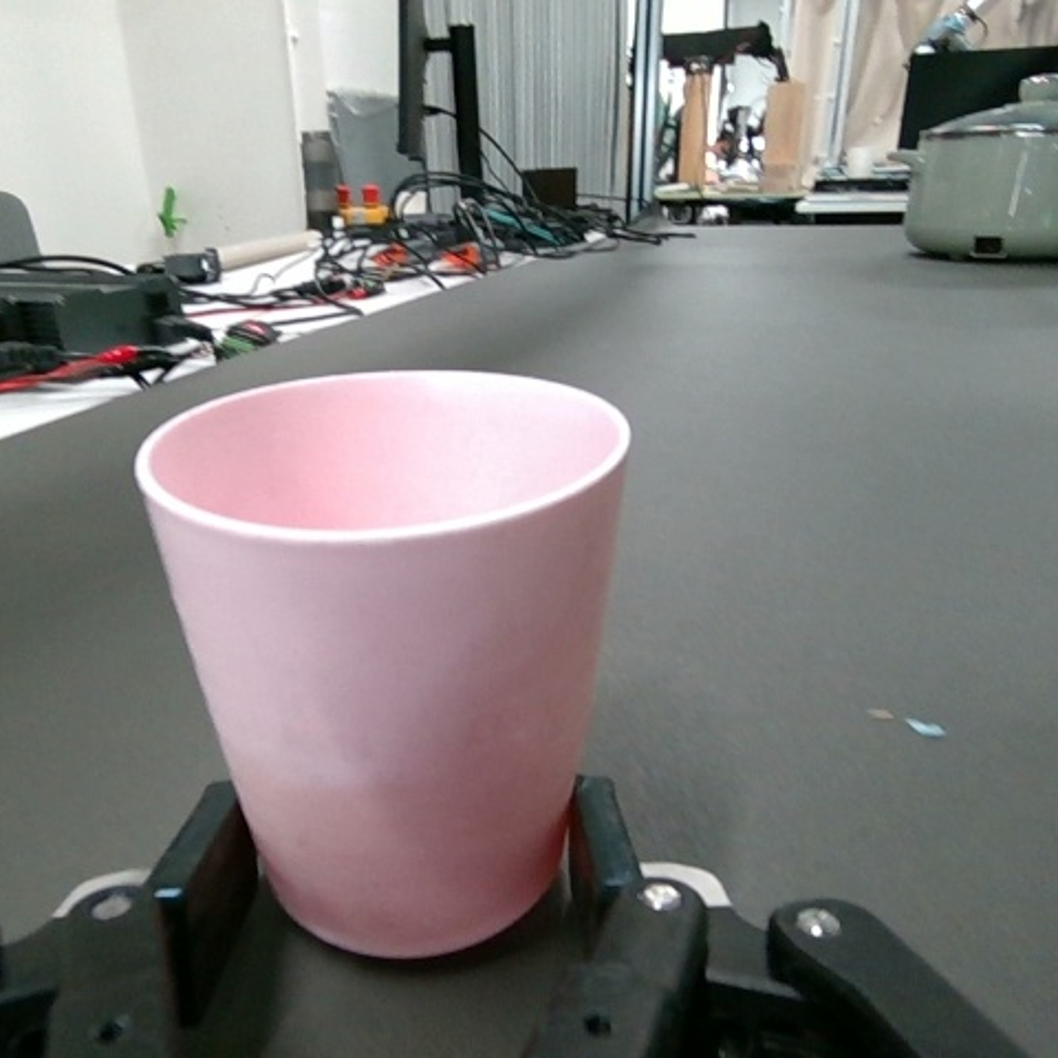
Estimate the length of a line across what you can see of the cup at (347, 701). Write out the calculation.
Physical size: about 9.6 cm
Opposite edges: (314, 933), (394, 372)
Size in the image = sqrt((394 - 314)^2 + (933 - 372)^2) = 567 px
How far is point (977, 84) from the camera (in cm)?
258.3
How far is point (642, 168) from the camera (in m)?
1.64
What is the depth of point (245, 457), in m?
0.14
